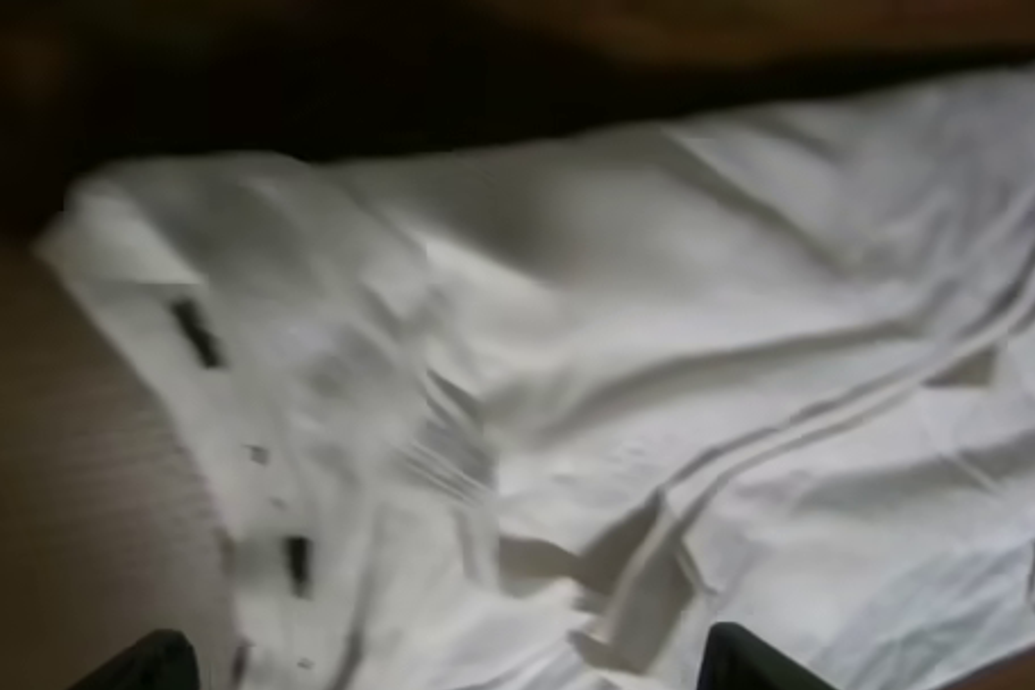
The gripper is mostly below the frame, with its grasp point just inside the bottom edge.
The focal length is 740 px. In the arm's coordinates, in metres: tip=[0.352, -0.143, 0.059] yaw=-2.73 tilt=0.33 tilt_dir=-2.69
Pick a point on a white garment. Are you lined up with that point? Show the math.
White garment: pixel (670, 377)
Where the gripper would land: (327, 439)
Offset right in the image ≈ 0.065 m
Offset up in the image ≈ 0.014 m
Image right, in the arm's axes = (cos(yaw), sin(yaw)) = (cos(-2.73), sin(-2.73)) = (-0.916, -0.400)
Image up, in the arm's axes = (-sin(yaw), cos(yaw)) = (0.400, -0.916)
Move = offset right × image right + offset up × image up = 0.065 × (-0.916, -0.400) + 0.014 × (0.400, -0.916) = (-0.054, -0.039) m
New position = tip + move = (0.352, -0.143) + (-0.054, -0.039) = (0.298, -0.182) m
Distance to move = √((-0.054)² + (-0.039)²) = 0.067 m
Lined up (within 0.02 m)? 0.067 ≥ 0.02, so no
